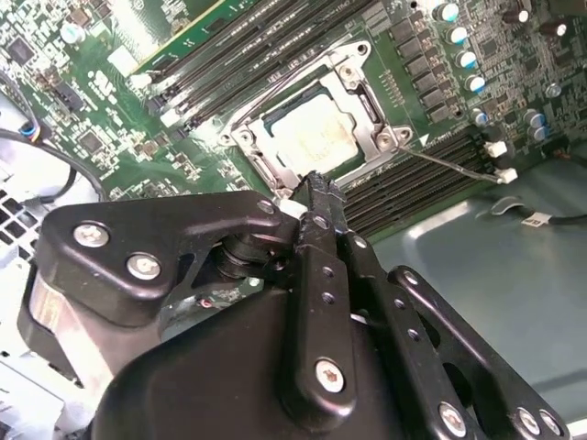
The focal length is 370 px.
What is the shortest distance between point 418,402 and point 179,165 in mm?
206

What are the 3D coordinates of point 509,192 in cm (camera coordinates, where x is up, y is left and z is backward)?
(1.7, -13.7, -22.7)

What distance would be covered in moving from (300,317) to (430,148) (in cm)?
18.3

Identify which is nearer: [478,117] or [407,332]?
[407,332]

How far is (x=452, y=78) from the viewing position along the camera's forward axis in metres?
0.20

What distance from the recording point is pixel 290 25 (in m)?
0.19

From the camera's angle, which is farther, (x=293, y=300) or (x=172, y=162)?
(x=172, y=162)

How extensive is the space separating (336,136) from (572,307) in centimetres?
14.2

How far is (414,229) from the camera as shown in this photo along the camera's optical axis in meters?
0.25

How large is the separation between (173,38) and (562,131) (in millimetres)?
225

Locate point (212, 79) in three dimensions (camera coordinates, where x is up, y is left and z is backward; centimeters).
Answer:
(7.8, 4.5, -20.3)

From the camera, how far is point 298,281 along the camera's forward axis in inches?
3.39

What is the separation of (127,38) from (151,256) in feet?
0.57

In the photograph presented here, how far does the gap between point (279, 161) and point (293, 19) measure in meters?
0.08

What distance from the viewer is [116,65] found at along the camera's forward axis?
0.20 metres

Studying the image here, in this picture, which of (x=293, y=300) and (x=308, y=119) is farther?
(x=308, y=119)

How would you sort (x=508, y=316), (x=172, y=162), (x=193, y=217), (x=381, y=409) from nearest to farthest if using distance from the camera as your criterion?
(x=381, y=409), (x=193, y=217), (x=508, y=316), (x=172, y=162)

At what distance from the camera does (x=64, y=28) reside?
19.4cm

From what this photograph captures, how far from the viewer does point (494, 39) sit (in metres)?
0.19

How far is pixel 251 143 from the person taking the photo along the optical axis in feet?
0.72

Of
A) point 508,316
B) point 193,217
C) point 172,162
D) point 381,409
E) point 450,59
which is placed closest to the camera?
point 381,409

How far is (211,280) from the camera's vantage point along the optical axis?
103 mm

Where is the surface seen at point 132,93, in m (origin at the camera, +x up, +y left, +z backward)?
(0.074, 0.093, -0.212)
